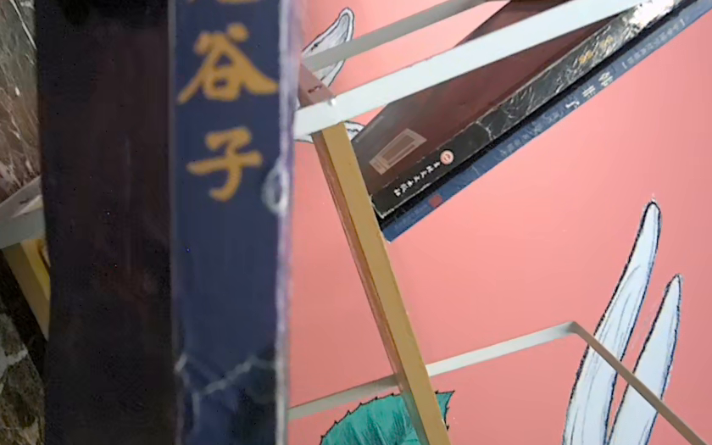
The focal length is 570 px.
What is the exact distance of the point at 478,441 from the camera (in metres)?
0.811

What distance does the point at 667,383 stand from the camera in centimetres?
83.7

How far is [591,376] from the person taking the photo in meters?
0.808

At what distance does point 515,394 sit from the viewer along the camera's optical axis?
79.9 centimetres

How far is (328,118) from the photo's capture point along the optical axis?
0.883ft

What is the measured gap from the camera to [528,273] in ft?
2.456

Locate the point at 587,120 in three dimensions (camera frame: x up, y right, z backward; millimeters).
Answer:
(108, 243, -702)

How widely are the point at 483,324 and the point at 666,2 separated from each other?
50.3 cm

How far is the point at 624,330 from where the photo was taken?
0.800 meters

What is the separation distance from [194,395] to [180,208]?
1.8 cm

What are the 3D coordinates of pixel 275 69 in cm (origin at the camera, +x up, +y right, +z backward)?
(1.3, -0.7, -5.0)

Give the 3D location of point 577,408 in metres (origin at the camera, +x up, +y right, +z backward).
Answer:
(-0.210, 0.258, -0.818)

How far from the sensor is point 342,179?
0.286 metres

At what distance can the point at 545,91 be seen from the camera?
0.306m

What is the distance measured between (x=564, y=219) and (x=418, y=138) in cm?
45.7
